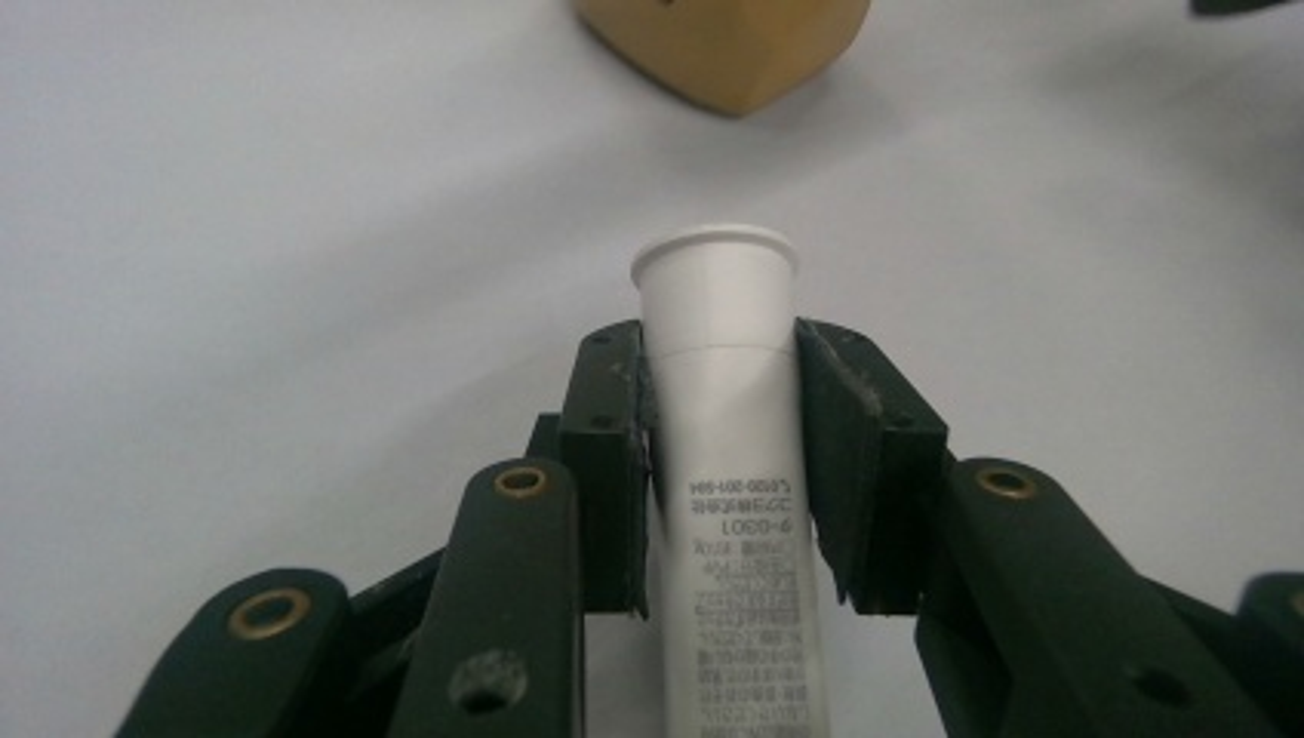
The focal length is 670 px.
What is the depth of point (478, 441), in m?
0.119
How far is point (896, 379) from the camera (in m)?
0.083
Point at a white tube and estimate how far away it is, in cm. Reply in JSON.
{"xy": [724, 447], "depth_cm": 9.0}
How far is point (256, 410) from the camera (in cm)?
11.6
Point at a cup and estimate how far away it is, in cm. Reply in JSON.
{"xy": [724, 56], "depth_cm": 16.0}
